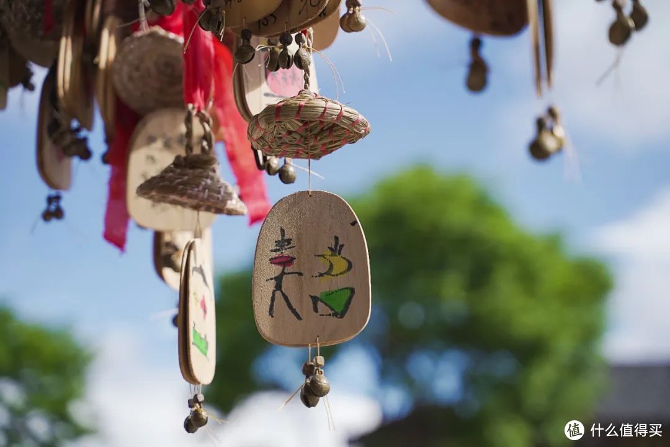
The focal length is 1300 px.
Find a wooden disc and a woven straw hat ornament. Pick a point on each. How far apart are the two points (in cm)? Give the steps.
Wooden disc: pixel (311, 271), depth ≈ 79.5 cm
Woven straw hat ornament: pixel (306, 120), depth ≈ 75.8 cm
Offset across the image ≈ 9.0 cm
Depth offset = 79.5 - 75.8 = 3.7 cm
Straight-line distance = √(offset across the image² + depth offset²) = √(9.0² + 3.7²) = 9.7 cm
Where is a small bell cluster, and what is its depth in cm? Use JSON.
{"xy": [476, 67], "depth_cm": 85.3}
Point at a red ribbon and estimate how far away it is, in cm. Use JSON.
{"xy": [237, 138], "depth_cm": 107.6}
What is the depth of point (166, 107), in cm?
109.8
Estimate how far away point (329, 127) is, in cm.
77.0
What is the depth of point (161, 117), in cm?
107.2
